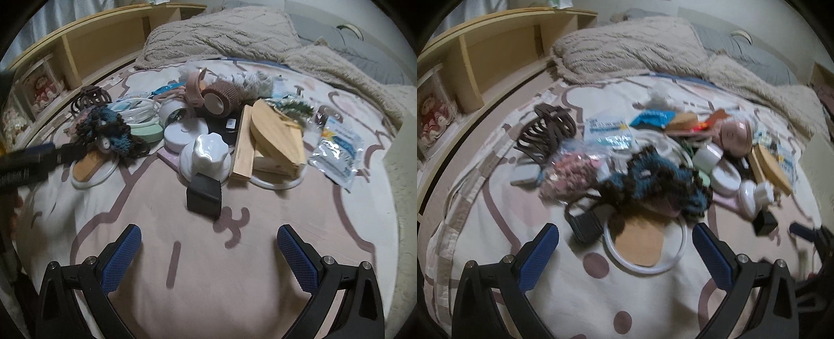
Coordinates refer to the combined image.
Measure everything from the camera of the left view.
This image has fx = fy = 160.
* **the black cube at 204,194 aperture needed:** 29 millimeters.
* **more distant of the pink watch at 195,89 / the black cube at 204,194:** The pink watch.
